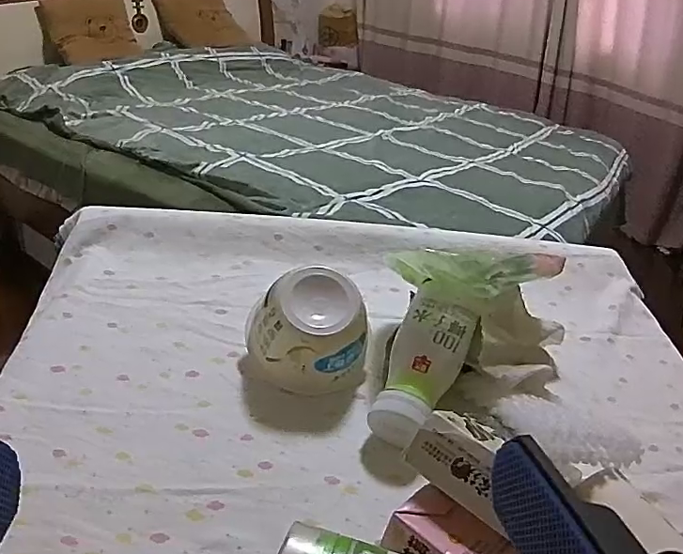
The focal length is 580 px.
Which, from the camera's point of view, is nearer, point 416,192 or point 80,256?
point 80,256

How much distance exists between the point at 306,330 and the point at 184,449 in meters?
0.110

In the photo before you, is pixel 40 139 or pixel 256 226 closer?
pixel 256 226

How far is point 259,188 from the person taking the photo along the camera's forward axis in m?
1.244

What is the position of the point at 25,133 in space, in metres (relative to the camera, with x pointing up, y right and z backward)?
(0.486, -1.028, -1.667)

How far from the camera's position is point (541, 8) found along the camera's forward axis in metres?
2.864

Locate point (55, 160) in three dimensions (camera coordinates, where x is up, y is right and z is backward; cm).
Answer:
(35.2, -82.9, -152.8)

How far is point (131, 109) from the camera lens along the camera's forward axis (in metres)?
1.802

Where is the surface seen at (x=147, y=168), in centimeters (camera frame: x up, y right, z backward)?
(28.1, -48.8, -140.0)

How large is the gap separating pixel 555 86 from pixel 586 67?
21.9 centimetres

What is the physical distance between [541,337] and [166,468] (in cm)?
30.1

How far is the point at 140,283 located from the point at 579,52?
10.029ft

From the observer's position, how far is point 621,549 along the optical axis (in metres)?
0.078

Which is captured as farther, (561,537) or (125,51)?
(125,51)

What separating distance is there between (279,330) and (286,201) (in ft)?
2.840

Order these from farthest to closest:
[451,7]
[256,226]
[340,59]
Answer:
[340,59]
[451,7]
[256,226]

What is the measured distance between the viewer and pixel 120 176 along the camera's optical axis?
1.396m

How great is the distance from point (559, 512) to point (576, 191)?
161.9 cm

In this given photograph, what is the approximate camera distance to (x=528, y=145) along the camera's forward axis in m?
1.978

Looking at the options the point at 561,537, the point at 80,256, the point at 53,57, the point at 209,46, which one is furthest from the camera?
the point at 209,46

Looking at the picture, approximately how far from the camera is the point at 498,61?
310.4 centimetres

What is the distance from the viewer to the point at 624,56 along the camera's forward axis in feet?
8.860

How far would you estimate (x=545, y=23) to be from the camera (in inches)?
113.42
